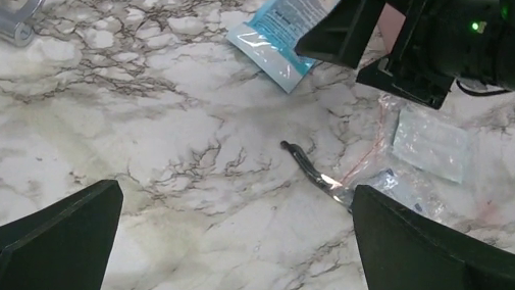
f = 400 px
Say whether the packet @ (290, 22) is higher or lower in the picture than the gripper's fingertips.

The packet @ (290, 22) is higher in the picture.

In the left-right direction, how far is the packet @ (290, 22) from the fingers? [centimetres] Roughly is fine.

Estimate: 5 centimetres to the right.

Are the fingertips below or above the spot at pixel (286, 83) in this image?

In the image, the fingertips are below the spot at pixel (286, 83).

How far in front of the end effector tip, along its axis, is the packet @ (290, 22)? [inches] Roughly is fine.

About 12 inches along the axis.

